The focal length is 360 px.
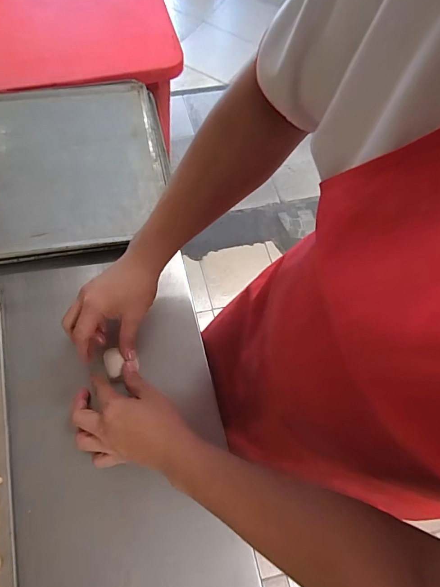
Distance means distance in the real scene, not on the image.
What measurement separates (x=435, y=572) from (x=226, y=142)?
0.386 metres

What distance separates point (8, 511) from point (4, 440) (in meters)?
0.083

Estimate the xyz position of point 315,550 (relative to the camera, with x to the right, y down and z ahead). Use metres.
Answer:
(0.071, 0.207, 0.295)

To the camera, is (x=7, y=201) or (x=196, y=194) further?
(x=7, y=201)

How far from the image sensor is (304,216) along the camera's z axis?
176.0 centimetres

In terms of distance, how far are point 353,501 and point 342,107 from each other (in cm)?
30.8

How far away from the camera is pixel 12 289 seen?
494 millimetres

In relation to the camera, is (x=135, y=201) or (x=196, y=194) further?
(x=135, y=201)

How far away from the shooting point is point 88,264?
1.764 ft

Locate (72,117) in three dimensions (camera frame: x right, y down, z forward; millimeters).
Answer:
(-271, -312, 630)

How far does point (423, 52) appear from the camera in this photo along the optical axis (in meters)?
0.203

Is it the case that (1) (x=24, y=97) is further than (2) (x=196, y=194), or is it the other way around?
(1) (x=24, y=97)

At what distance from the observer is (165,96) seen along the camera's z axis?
44.28 inches

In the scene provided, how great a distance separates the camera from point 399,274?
20.5 centimetres

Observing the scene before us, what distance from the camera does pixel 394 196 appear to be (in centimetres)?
22.1

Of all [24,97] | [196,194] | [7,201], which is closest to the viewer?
[196,194]

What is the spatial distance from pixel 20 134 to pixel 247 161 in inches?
17.66

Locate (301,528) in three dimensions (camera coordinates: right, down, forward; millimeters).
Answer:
(63, 198, 307)

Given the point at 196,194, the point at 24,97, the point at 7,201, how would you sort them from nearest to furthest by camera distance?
the point at 196,194
the point at 7,201
the point at 24,97

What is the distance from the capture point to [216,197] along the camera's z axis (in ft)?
1.344

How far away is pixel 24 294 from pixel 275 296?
359 mm

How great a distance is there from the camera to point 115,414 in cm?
37.7
